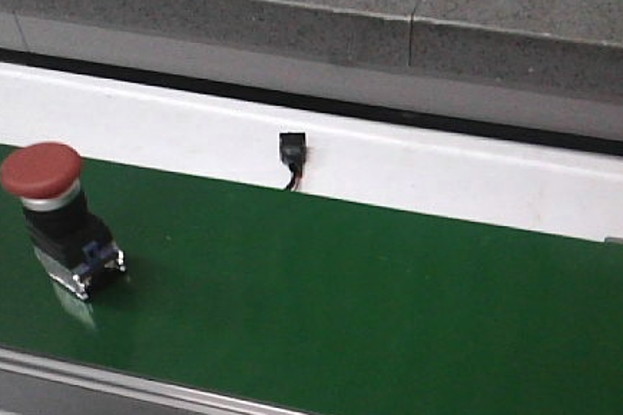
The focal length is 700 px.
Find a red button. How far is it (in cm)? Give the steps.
Position in the image: (40, 171)
Edges: (0, 170), (80, 170)
Size in the image = 80 − 0 = 80 px
Physical size ≈ 3.7 cm
Depth = focal length × physical size ÷ size in the image = 700 × 3.7 ÷ 80 = 32.4 cm
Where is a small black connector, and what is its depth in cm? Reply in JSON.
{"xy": [292, 143], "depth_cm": 55.1}
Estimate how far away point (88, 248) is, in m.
0.364
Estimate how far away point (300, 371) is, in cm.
34.8
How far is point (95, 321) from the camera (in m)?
0.372
